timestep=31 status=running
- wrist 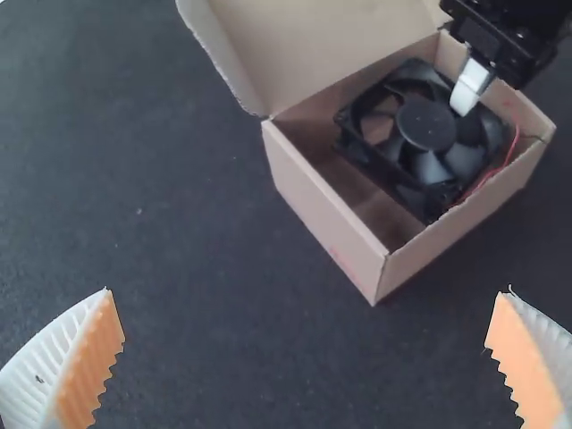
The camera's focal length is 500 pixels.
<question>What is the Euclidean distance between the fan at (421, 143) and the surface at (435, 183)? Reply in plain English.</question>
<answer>Roughly 1.1 inches in a straight line.</answer>
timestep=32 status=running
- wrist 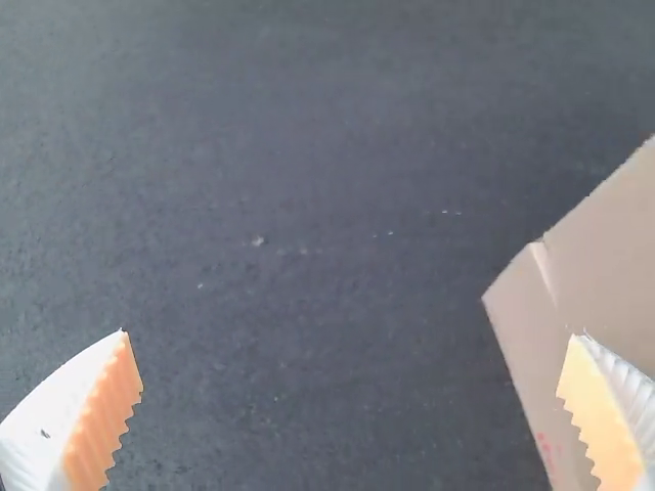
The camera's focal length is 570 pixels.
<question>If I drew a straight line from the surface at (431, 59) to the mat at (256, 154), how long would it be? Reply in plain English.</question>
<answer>I get 4.6 inches.</answer>
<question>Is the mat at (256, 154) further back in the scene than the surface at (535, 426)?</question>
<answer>Yes.</answer>
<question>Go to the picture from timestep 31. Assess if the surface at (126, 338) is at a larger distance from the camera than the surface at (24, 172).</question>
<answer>No.</answer>
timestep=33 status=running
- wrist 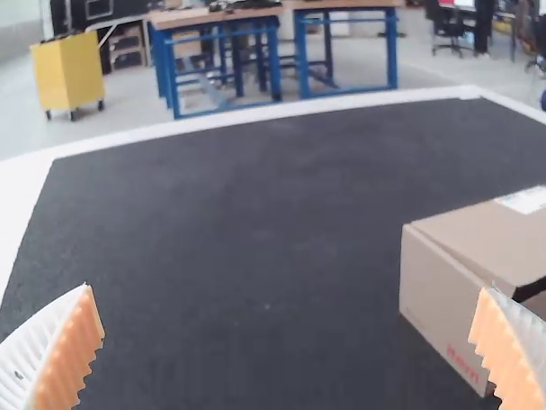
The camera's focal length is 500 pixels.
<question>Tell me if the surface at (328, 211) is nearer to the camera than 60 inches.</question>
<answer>Yes.</answer>
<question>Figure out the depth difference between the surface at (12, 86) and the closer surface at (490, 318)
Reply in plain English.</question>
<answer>I'd say 242.2 inches.</answer>
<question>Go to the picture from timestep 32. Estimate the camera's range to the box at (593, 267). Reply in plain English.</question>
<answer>6.4 inches.</answer>
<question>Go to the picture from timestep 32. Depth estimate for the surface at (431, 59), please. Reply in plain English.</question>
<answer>The depth is 12.3 inches.</answer>
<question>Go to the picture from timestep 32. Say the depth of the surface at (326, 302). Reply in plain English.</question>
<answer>10.6 inches.</answer>
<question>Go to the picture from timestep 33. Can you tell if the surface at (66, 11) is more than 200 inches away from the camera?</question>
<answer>Yes.</answer>
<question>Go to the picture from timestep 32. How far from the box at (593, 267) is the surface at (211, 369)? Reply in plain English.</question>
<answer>I'd say 7.1 inches.</answer>
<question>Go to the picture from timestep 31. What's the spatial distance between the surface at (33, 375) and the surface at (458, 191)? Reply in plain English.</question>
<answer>Best guess: 11.4 inches.</answer>
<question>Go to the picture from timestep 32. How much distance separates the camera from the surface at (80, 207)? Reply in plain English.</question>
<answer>It's 11.3 inches away.</answer>
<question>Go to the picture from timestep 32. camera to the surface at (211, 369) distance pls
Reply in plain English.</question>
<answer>Its depth is about 10.3 inches.</answer>
